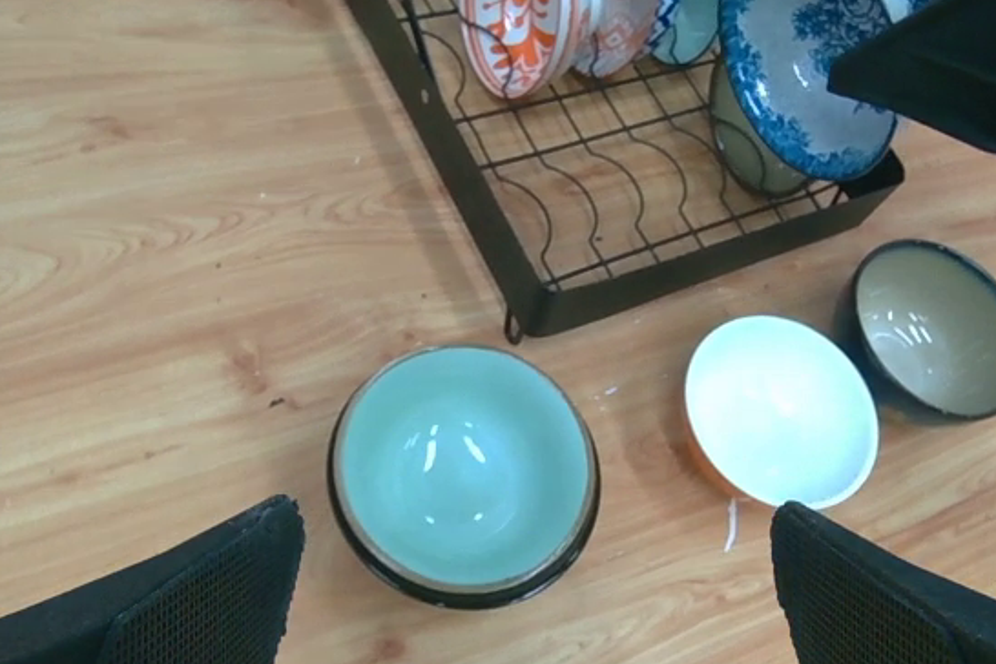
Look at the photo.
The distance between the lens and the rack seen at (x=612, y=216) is 0.53 metres.
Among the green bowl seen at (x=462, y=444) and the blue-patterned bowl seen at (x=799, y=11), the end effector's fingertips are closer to the green bowl.
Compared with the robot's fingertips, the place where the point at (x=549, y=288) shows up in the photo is higher.
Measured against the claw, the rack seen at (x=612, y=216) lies right.
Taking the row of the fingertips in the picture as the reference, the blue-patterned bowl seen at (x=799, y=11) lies above it.
